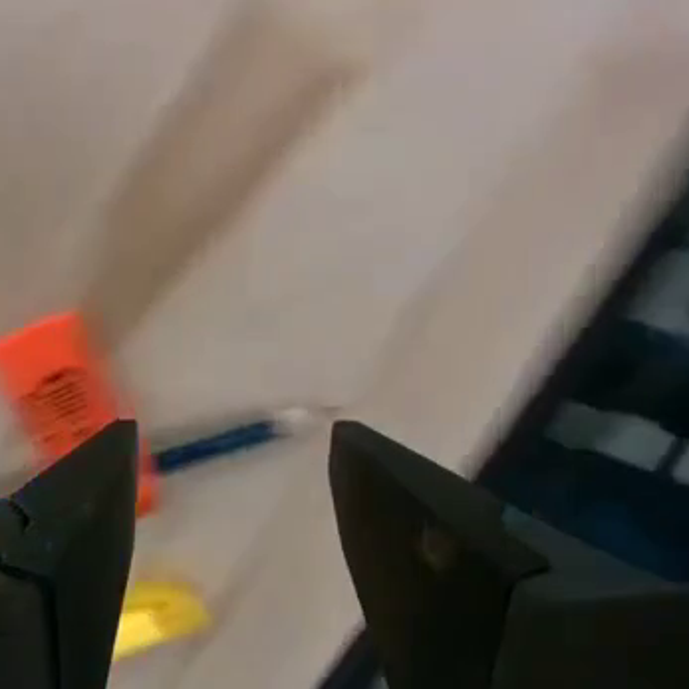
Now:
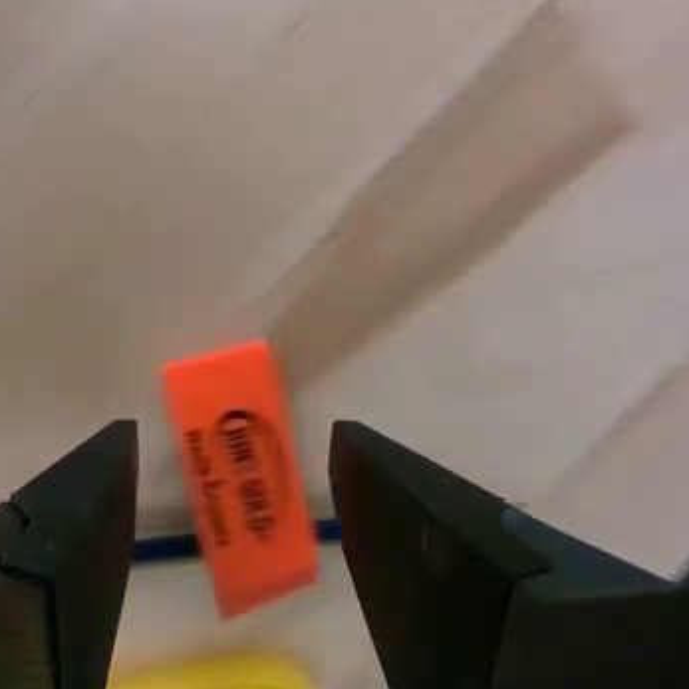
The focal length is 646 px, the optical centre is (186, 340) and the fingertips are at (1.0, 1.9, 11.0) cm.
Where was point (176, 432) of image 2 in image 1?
[8, 400]
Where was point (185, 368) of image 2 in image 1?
[10, 344]
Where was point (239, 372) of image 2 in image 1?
[58, 339]
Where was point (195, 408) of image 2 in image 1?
[23, 376]
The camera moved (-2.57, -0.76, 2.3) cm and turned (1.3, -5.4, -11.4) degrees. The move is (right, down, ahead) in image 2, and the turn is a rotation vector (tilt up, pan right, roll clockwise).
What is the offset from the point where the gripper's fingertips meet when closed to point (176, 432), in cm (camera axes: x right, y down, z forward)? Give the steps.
Same point in image 1: (8, 400)
Lens distortion: small
Corrected for the turn = (8, 400) rotated by (-1.3, 5.4, 11.4) degrees = (62, 384)
Disparity in x = 62 - 176 = -114 px
Pixels from centre = 62 - 186 = -124 px
Depth = (focal length * move right - pixels from centre * move ahead) / disparity = (646 * (-2.57) - (-124) * 2.3) / (-114) = (-1660.22 - (-285.2)) / (-114) = -1375.02 / (-114) = 12.1 cm
Right of the camera = (x - centre x) * depth / focal length = (176 - 186) * 12.1 / 646 = -0.2 cm
Down from the camera = (y - centre y) * depth / focal length = (432 - 340) * 12.1 / 646 = 1.7 cm
Offset = (right, down, depth) - fingertips = (-0.2, 1.7, 12.1) - (1.0, 1.9, 11.0) = (-1.2, -0.2, 1.1) cm
Would the fingertips close on that exact spot? maybe
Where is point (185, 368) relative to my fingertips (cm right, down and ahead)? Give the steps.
Same point in image 1: (10, 344)
Lens distortion: small
Corrected for the turn = (10, 344) rotated by (-1.3, 5.4, 11.4) degrees = (75, 330)
Disparity in x = 75 - 185 = -110 px
Pixels from centre = 75 - 186 = -111 px
Depth = (focal length * move right - pixels from centre * move ahead) / disparity = (646 * (-2.57) - (-111) * 2.3) / (-110) = (-1660.22 - (-255.3)) / (-110) = -1404.92 / (-110) = 12.8 cm
Right of the camera = (x - centre x) * depth / focal length = (185 - 186) * 12.8 / 646 = 0.0 cm
Down from the camera = (y - centre y) * depth / focal length = (368 - 340) * 12.8 / 646 = 0.6 cm
Offset = (right, down, depth) - fingertips = (0.0, 0.6, 12.8) - (1.0, 1.9, 11.0) = (-1.0, -1.3, 1.8) cm
Would the fingertips close on that exact spot? no
